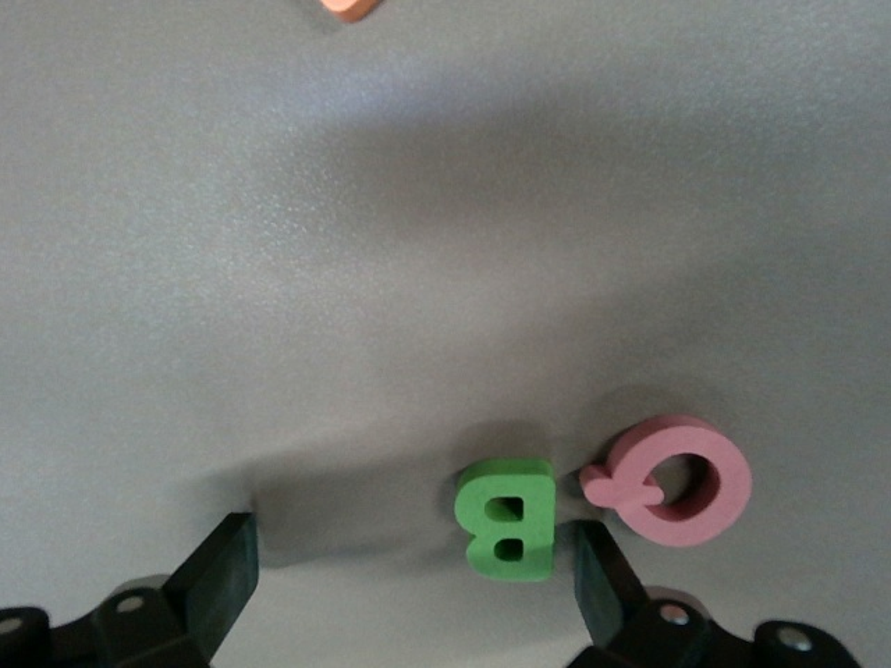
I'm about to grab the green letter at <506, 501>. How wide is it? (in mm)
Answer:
Just about 24 millimetres.
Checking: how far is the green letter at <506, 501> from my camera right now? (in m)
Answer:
Approximately 0.139 metres.
